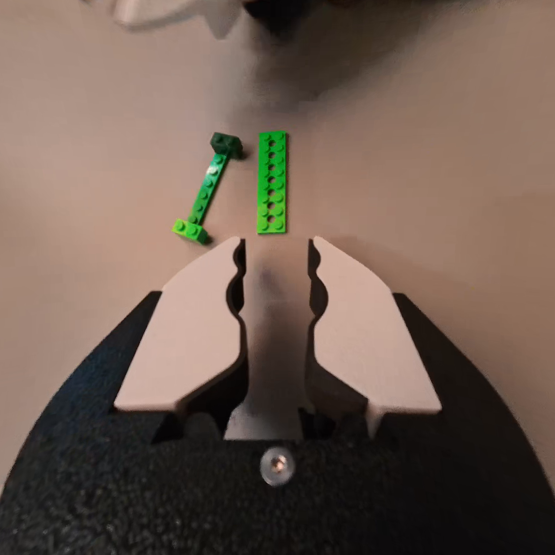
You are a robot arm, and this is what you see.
* **less depth (the surface at [47, 87] vs the surface at [242, 145]):** surface at [242, 145]
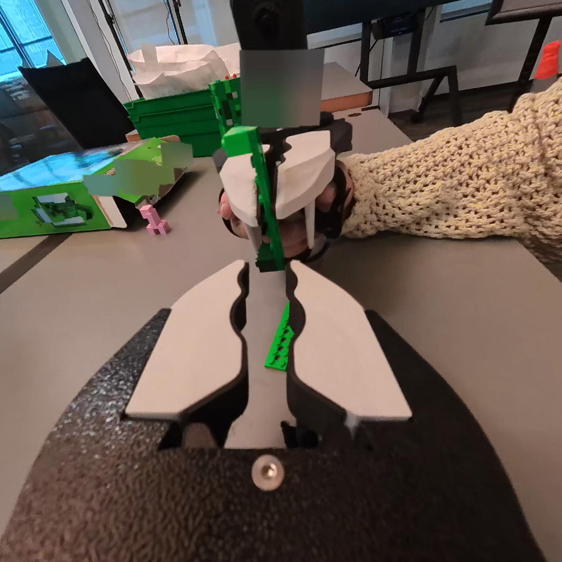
* **less depth (the surface at [531, 445] vs the surface at [499, 51]):** surface at [531, 445]
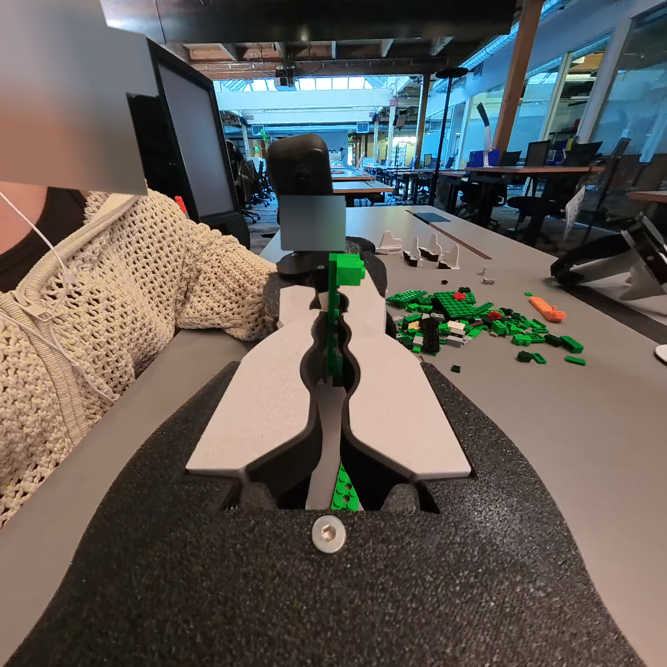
* **less depth (the surface at [355, 245] vs the surface at [555, 237]):** surface at [355, 245]
